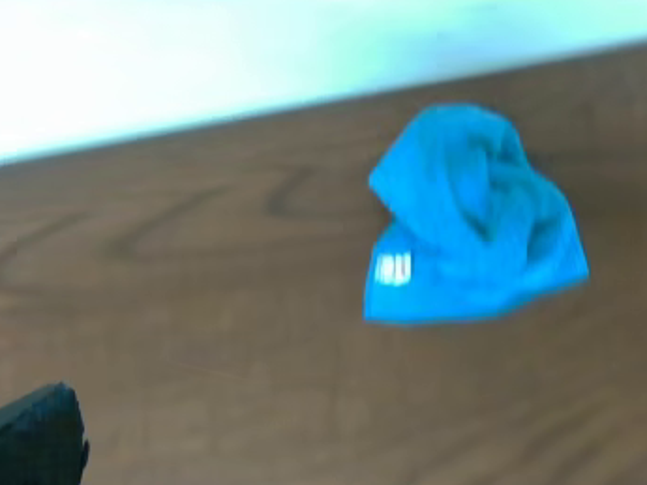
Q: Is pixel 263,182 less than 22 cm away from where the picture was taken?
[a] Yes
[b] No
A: b
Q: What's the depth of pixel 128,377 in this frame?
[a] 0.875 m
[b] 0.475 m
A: b
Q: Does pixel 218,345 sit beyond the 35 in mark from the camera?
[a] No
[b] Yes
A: a
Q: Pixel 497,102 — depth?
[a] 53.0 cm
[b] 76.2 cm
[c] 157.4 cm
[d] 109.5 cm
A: a
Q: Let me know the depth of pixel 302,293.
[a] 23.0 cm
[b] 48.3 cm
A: b
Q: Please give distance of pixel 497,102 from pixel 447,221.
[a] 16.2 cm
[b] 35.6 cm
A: a
